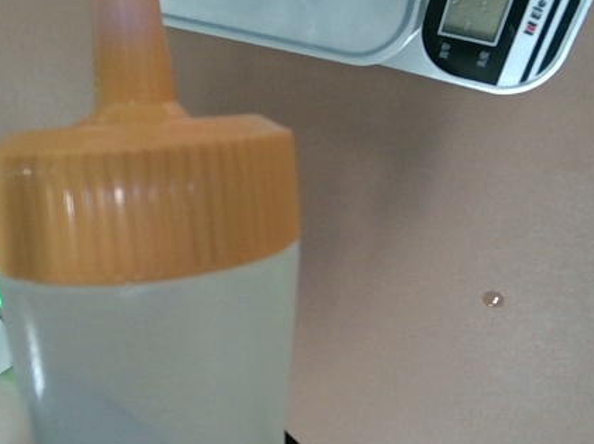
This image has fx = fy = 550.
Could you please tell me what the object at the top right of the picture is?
It appears to be a digital scale with a small display.
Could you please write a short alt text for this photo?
A squeeze bottle with an orange nozzle cap in front of a brown surface, with part of a digital scale and a small droplet-like spot nearby.
what is distance between point 165,234 and the point near 157,355
Roughly is fine. Tell me briefly.
Best guess: 2 centimeters.
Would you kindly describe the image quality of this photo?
The photo is somewhat soft and grainy, with muted colours.
